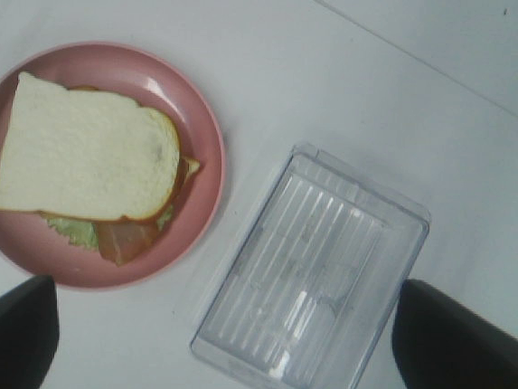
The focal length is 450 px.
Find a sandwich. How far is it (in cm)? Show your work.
Location: (84, 160)
Opposite edges: (7, 128), (173, 203)
Span in the image = sqrt((173 - 7)**2 + (203 - 128)**2) = 182 px
Actual span ~ 13.3 cm
Depth = focal length * actual span / span in the image = 450 * 13.3 / 182 = 32.9 cm
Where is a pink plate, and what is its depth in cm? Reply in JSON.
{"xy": [196, 118], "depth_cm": 39.3}
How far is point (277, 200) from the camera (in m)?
0.409
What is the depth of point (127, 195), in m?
0.341
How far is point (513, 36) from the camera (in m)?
0.452
